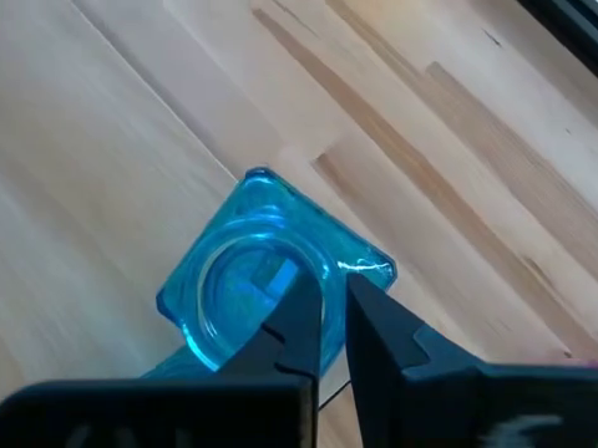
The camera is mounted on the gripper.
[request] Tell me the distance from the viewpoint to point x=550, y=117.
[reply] about 27.7 centimetres
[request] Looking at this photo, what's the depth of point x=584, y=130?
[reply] about 27.5 centimetres
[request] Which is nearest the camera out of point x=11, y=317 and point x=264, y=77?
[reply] point x=11, y=317
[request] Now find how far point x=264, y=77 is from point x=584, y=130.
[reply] about 22.2 centimetres
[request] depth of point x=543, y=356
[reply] about 26.9 centimetres
